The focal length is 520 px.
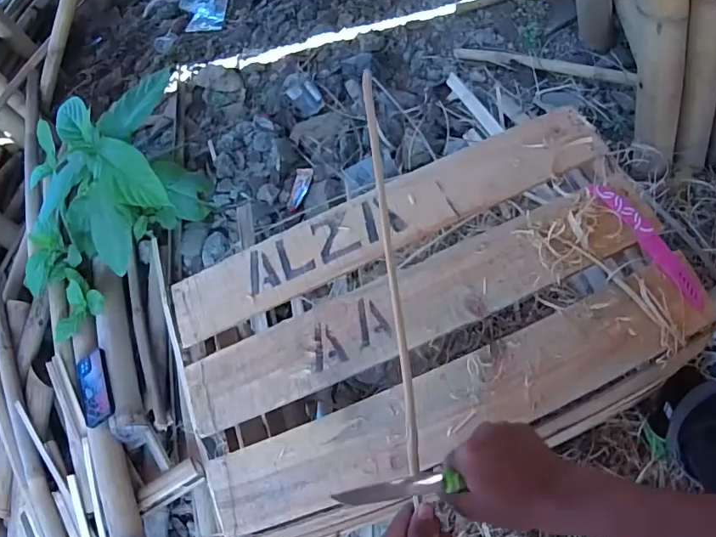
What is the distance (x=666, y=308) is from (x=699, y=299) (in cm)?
4.9

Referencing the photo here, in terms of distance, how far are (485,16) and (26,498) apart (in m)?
1.711

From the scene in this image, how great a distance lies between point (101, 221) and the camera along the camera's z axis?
103.5cm

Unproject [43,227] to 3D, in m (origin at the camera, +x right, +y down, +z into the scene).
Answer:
(-0.747, -0.109, 1.080)

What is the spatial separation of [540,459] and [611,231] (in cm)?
29.8

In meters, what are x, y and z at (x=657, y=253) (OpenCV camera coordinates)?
(0.330, -0.021, 0.508)

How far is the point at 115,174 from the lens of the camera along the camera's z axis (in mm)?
980

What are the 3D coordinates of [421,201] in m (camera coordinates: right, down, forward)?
(0.077, -0.081, 0.632)

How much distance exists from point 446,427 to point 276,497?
19.5cm

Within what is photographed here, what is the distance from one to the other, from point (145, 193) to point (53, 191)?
0.324 m

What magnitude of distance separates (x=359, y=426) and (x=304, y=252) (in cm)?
22.7

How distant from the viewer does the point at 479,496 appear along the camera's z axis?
0.360m

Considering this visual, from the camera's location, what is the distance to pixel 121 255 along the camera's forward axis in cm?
103.1

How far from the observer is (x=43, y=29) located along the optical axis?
6.400 ft

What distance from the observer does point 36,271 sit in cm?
109.0

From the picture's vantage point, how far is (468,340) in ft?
2.847

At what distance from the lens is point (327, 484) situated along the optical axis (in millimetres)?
509

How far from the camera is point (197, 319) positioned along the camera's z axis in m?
0.632
